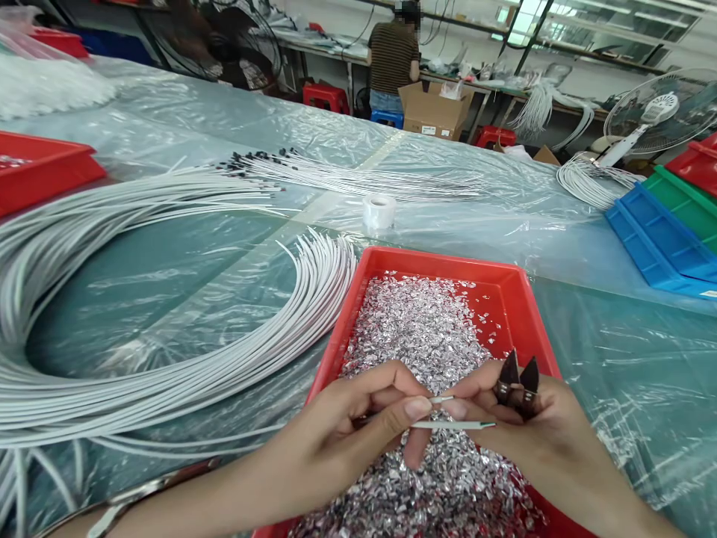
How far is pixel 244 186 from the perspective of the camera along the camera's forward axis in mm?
541

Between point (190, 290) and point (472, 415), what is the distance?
0.388 m

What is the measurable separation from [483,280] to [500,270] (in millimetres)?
42

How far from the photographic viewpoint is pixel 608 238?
44.6 centimetres

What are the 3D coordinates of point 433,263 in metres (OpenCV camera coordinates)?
(0.117, -0.011, 0.351)

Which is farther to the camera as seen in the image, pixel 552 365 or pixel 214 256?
pixel 214 256

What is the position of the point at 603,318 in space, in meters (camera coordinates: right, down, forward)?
(0.402, 0.111, 0.301)

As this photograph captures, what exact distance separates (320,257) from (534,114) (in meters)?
2.410

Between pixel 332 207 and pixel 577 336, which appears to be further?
pixel 332 207

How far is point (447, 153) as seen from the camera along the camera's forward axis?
0.737 m

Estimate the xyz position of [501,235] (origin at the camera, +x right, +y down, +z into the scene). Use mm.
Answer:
(305, -99, 449)

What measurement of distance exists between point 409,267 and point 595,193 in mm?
681

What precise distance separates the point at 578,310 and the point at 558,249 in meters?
0.198

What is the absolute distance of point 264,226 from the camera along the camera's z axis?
0.471 m

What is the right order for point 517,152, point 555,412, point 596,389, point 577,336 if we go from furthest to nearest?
point 517,152, point 577,336, point 596,389, point 555,412

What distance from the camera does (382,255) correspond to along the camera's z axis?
1.153ft

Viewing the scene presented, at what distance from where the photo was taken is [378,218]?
459mm

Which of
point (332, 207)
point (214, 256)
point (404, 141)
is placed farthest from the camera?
point (404, 141)

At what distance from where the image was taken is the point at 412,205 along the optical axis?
0.521m

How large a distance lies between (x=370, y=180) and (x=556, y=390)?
61.3cm

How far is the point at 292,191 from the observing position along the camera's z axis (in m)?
0.554

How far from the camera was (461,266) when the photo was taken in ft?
1.120

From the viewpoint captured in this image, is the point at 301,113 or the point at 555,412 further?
the point at 301,113
